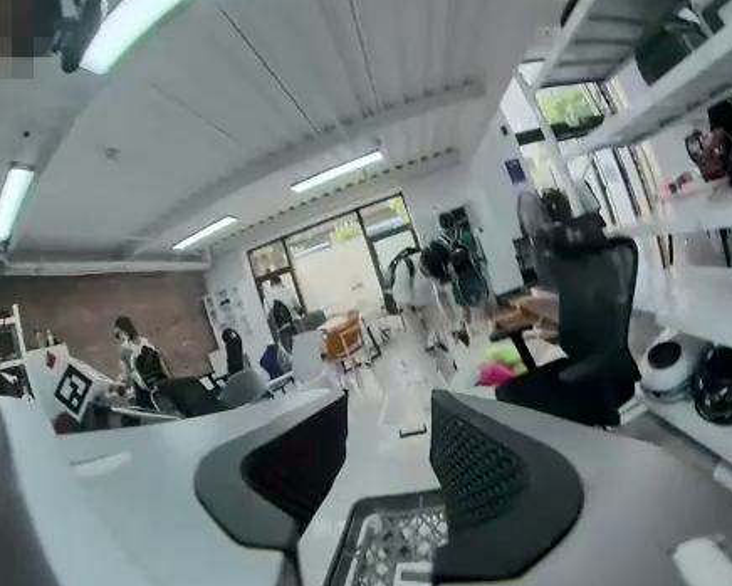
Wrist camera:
The range from the camera to the surface at (172, 324) is 14 feet.
The surface at (417, 42) appears at a camera distance of 5 feet.
The z-distance from the camera to the surface at (215, 350) is 17 feet.
